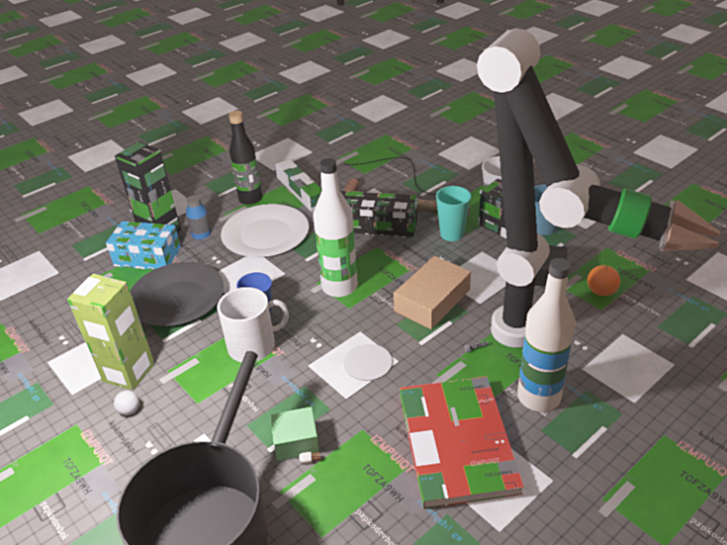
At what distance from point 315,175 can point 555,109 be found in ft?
2.428

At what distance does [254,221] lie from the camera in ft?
5.688

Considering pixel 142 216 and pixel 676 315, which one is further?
pixel 142 216

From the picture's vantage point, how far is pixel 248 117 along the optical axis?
84.30 inches

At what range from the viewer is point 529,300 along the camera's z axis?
1334mm

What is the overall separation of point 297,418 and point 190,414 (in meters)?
0.211

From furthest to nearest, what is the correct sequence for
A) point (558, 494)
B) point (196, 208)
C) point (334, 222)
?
point (196, 208), point (334, 222), point (558, 494)

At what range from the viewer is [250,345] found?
1363mm

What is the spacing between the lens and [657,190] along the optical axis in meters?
1.757

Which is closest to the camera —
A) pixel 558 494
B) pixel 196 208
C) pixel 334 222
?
pixel 558 494

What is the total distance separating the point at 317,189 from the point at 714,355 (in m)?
0.934

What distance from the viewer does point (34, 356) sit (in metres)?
1.432

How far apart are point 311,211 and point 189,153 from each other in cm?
45.8

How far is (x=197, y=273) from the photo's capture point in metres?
1.582

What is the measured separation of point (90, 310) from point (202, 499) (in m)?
0.365

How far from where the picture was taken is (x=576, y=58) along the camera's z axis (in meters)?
2.338

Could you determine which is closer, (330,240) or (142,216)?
(330,240)

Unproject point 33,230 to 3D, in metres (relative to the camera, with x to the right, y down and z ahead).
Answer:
(-0.789, -0.099, 1.755)

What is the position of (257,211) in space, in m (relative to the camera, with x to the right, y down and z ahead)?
(-0.253, -0.147, 1.751)

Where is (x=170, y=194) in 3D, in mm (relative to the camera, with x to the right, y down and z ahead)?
(-437, -177, 1660)

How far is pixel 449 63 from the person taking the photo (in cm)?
235.4

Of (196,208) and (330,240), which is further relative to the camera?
(196,208)

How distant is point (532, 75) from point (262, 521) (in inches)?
30.08
